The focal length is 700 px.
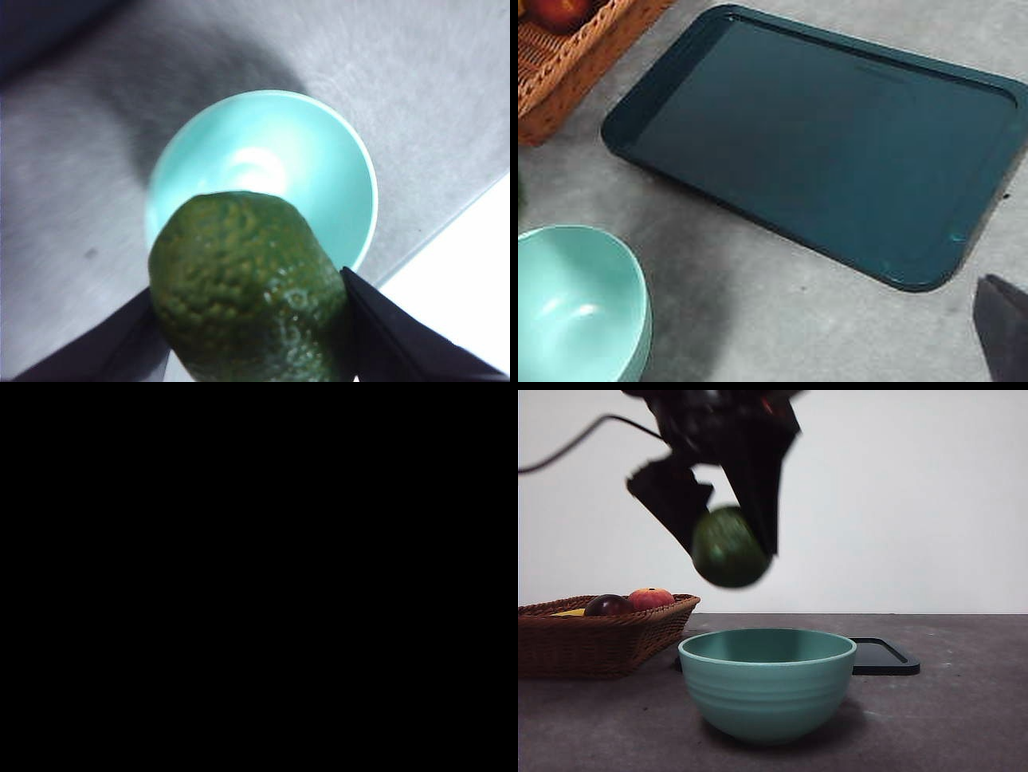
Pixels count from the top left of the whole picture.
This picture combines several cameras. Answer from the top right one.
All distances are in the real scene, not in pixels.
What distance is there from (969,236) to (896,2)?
8.48 inches

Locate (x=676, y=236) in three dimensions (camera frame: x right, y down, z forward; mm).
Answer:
(-60, 29, 443)

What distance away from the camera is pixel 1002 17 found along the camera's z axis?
1.647ft

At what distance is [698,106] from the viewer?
502mm

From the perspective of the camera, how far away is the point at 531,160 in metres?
0.506

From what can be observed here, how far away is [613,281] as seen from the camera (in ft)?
1.319

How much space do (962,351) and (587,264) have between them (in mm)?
207

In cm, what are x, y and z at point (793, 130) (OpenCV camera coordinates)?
(1.4, -4.0, 47.3)

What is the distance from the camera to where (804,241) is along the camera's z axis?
41.6 cm

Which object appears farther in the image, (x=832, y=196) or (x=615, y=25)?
(x=615, y=25)

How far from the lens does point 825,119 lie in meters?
0.473

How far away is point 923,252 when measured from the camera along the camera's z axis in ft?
1.319

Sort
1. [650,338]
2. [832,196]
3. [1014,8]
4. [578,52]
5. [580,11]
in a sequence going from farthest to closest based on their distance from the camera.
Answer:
[580,11], [1014,8], [578,52], [832,196], [650,338]

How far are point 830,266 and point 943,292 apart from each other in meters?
0.063

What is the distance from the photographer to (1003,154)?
42.7 cm

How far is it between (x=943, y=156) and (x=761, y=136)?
11.8cm

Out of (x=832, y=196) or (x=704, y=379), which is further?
(x=832, y=196)
